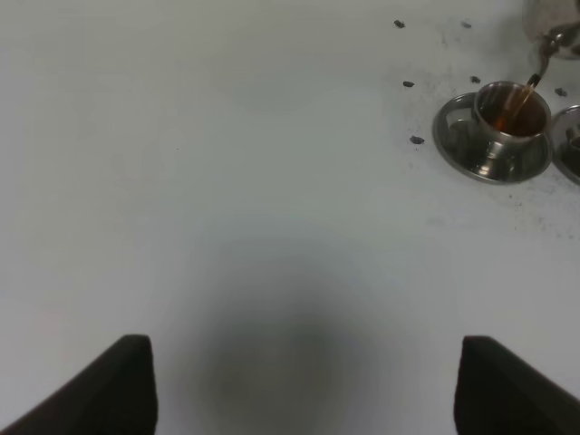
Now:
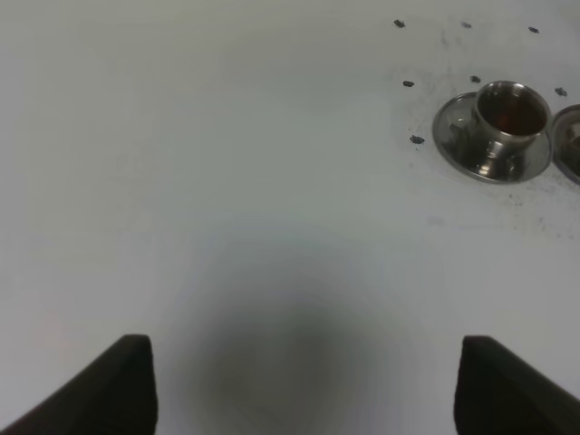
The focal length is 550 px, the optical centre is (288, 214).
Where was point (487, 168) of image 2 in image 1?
[486, 168]
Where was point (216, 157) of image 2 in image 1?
[215, 157]
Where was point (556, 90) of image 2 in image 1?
[556, 90]
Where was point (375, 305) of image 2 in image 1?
[375, 305]
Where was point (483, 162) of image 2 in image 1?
[483, 163]
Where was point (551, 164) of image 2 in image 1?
[551, 164]
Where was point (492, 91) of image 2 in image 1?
[492, 92]
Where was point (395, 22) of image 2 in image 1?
[395, 22]
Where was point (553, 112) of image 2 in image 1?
[553, 113]
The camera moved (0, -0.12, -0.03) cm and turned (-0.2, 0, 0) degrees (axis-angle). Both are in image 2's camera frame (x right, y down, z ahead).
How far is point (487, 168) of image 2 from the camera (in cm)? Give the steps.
Same point in image 1: (486, 168)
Lens distortion: small
With the camera's turn undone = (486, 168) rotated by (0.2, 0, 0) degrees = (486, 166)
Disparity in y = 166 - 168 = -2 px, too small to triangulate
Depth ≈ 41.4 cm
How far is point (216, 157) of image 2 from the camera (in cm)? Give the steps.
Same point in image 1: (215, 157)
Lens distortion: small
With the camera's turn undone = (215, 157) rotated by (0.2, 0, 0) degrees = (215, 155)
Disparity in y = 155 - 157 = -2 px, too small to triangulate
Depth ≈ 41.1 cm
